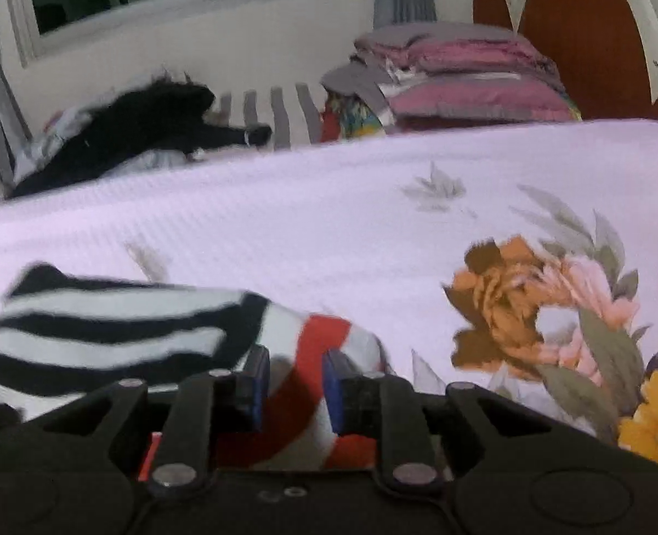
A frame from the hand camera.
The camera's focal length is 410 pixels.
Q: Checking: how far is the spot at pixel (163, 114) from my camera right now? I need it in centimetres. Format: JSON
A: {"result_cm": 104.6}
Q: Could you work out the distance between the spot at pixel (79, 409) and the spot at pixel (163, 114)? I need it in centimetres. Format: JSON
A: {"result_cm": 116.0}
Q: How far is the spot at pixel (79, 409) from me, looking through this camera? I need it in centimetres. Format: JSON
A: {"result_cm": 7.0}
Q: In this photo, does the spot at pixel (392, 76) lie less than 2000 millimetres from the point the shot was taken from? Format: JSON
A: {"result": true}
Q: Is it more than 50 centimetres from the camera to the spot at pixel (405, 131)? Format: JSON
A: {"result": true}
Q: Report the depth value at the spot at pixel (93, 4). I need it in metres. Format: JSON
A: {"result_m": 1.282}
